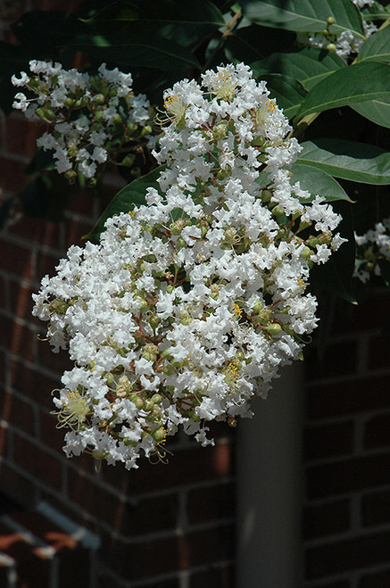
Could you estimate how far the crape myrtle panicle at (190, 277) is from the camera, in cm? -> ~71.9 cm
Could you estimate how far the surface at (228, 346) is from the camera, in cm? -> ~71.5 cm
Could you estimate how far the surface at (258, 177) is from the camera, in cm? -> ~75.7 cm
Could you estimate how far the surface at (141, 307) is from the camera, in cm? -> ~71.0 cm
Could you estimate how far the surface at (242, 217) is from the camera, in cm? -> ~72.4 cm
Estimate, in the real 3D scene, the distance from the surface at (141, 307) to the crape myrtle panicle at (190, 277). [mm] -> ~34 mm
